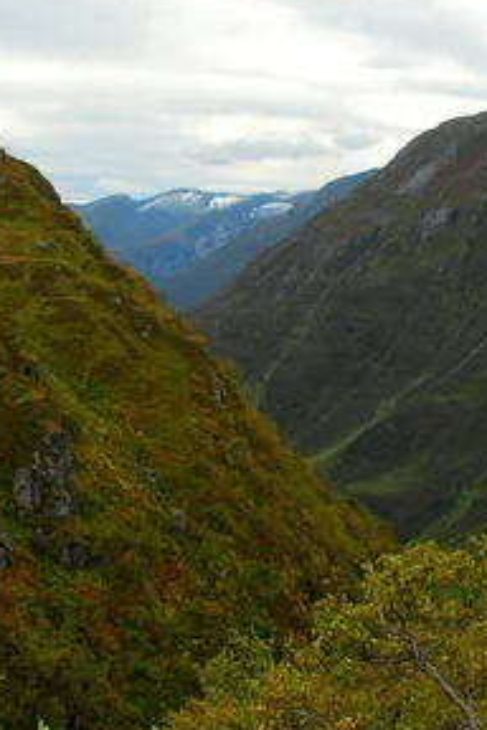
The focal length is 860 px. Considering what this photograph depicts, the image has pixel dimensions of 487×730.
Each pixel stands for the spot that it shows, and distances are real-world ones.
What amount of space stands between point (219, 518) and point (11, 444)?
1580 cm

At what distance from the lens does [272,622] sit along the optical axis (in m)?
58.2

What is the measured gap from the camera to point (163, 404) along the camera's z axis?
70.9 metres

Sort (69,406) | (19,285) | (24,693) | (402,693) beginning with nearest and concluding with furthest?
(402,693) → (24,693) → (69,406) → (19,285)

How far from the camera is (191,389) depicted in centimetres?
7445

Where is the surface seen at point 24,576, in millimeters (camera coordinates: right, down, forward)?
(-12421, 12005, 49967)

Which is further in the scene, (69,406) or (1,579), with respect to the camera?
(69,406)

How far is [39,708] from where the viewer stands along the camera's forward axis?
142 feet

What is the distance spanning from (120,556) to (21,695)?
42.8 feet

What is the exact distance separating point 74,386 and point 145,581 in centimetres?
1950

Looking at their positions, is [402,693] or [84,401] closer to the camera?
[402,693]

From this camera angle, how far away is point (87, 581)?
5236cm

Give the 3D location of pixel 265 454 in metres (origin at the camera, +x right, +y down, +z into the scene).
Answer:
(1.92, 7.84, 75.19)

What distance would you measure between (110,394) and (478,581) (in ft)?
181

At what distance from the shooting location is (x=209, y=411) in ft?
240

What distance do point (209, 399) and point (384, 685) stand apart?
52.4 metres

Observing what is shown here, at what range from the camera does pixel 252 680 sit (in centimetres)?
2793

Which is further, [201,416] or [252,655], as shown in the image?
[201,416]

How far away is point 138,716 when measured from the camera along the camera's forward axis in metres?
46.4

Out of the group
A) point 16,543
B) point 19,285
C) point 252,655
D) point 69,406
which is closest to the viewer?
point 252,655

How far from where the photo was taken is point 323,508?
79.1 meters

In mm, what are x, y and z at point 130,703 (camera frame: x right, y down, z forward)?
(-5954, 17962, 46860)

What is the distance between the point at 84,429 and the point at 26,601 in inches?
658
